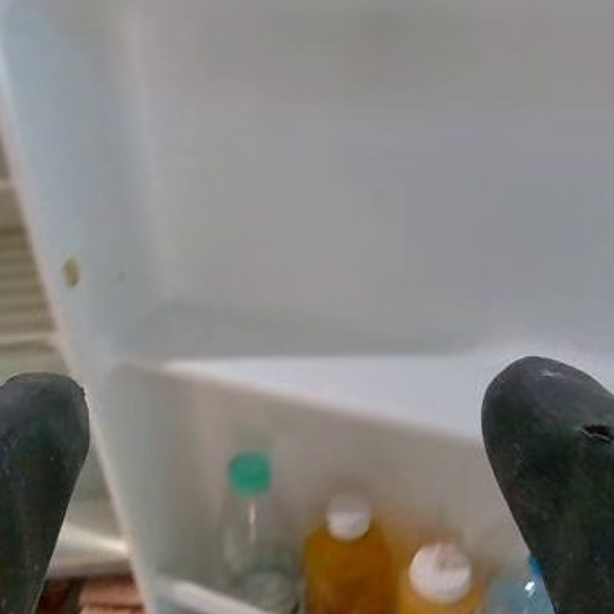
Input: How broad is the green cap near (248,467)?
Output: ~3.2 cm
